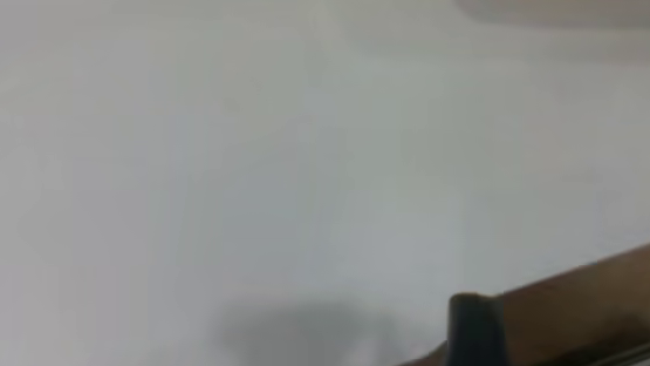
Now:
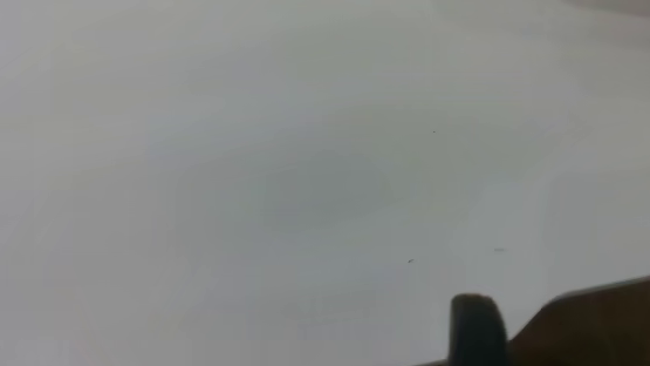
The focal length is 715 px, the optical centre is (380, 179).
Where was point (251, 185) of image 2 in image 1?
[198, 233]
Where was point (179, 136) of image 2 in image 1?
[122, 192]
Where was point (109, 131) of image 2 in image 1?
[53, 194]
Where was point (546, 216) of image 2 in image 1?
[465, 233]
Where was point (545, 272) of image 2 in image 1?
[466, 284]
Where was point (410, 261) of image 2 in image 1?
[350, 287]
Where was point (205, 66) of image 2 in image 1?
[135, 116]
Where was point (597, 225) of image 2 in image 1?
[509, 237]
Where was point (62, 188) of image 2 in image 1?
[19, 256]
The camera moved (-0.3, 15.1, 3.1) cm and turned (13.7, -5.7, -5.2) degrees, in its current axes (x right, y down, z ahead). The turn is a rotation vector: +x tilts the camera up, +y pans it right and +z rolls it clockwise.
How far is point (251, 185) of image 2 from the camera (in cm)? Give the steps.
Same point in image 1: (198, 233)
Lens distortion: small
Without the rotation = (198, 233) rotated by (-13.7, 5.7, 5.2) degrees = (254, 394)
Parallax in y = 394 - 185 = 209 px
Pixels from centre = 394 - 179 = 215 px
Depth = (focal length · move down - pixels from centre · move ahead) / parallax = (715 · 15.1 - 215 · 3.1) / 209 = (10796.5 - 666.5) / 209 = 10130 / 209 = 48.5 cm
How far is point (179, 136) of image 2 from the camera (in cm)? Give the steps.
Same point in image 1: (122, 192)
Lens distortion: small
Without the rotation = (122, 192) rotated by (-13.7, 5.7, 5.2) degrees = (186, 343)
Parallax in y = 343 - 136 = 207 px
Pixels from centre = 343 - 179 = 164 px
Depth = (focal length · move down - pixels from centre · move ahead) / parallax = (715 · 15.1 - 164 · 3.1) / 207 = (10796.5 - 508.4) / 207 = 10288.1 / 207 = 49.7 cm
